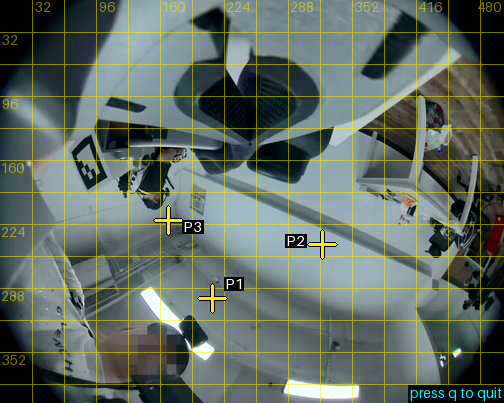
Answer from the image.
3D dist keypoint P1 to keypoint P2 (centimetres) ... 206
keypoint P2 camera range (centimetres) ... 151
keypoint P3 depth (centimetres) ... 270
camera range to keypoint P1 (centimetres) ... 173
